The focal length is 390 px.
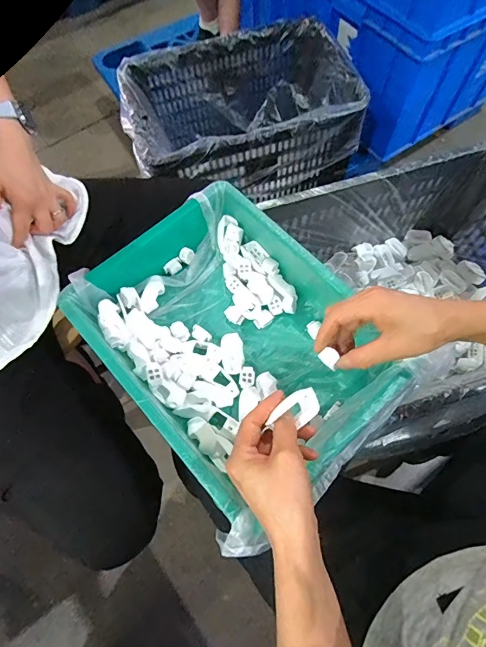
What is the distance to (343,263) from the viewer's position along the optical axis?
31.18 inches

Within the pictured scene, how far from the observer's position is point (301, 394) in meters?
0.362

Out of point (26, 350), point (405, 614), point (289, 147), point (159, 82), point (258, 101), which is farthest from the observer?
point (258, 101)

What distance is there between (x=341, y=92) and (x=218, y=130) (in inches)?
15.02

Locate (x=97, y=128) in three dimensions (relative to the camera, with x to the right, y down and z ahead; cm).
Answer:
(-57.0, -76.6, 152.3)

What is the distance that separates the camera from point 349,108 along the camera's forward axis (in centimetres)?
88.2

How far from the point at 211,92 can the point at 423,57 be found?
21.55 inches

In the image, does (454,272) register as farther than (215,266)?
Yes

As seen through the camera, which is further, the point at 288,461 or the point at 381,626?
the point at 381,626

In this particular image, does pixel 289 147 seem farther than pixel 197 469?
Yes

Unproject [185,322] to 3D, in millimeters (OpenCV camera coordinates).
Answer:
(-78, -2, 521)

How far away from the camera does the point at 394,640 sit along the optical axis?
34.0cm

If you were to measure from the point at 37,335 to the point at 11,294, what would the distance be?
0.220 ft

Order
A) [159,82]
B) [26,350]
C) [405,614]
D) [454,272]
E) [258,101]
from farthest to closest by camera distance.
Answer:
[258,101] > [159,82] > [454,272] > [26,350] > [405,614]

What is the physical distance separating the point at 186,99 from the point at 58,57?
88.0 cm

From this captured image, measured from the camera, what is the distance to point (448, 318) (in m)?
0.332

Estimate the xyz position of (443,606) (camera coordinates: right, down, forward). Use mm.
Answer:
(170, 240, 329)

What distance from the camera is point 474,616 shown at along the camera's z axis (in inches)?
10.55

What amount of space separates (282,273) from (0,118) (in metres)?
0.406

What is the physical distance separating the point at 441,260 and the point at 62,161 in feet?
4.685

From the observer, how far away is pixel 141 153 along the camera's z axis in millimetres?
865

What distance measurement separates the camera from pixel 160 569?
928 millimetres

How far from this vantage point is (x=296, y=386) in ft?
1.588
